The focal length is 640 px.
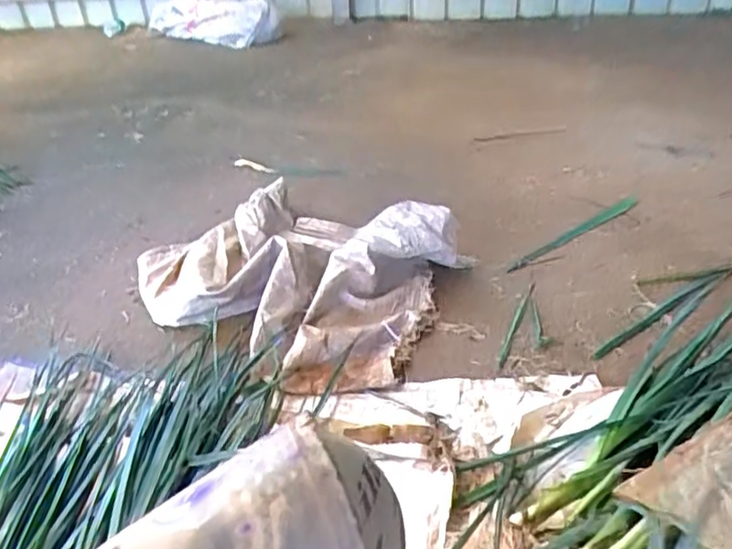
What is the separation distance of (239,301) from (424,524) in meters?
0.53

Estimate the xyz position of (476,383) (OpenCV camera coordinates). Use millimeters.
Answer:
(175, 173, 1021)

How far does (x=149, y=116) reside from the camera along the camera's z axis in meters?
2.12

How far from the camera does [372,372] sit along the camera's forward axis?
102.6 cm

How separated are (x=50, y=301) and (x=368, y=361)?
752 millimetres

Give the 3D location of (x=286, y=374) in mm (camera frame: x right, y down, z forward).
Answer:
(-126, 160, 1029)

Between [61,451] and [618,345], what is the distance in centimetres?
88.3

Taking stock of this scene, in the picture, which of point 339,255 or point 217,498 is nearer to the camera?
point 217,498

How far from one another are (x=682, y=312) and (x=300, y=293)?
2.108 ft

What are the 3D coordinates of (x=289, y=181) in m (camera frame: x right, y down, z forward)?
(-0.192, -0.233, 1.619)

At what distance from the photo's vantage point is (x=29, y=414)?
1.01 metres

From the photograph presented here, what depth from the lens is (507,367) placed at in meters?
1.03

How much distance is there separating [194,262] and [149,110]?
1.08 m

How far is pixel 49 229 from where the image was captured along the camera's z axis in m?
1.69

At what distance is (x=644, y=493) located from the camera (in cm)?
62.9

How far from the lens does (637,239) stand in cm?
126.4

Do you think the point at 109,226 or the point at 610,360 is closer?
the point at 610,360

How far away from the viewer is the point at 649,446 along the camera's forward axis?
784mm

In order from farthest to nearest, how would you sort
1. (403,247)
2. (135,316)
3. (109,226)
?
(109,226), (135,316), (403,247)

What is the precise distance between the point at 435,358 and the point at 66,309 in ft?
2.59

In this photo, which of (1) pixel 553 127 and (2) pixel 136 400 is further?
(1) pixel 553 127

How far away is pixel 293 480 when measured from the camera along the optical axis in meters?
0.35

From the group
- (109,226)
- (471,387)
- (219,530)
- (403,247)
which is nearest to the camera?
(219,530)
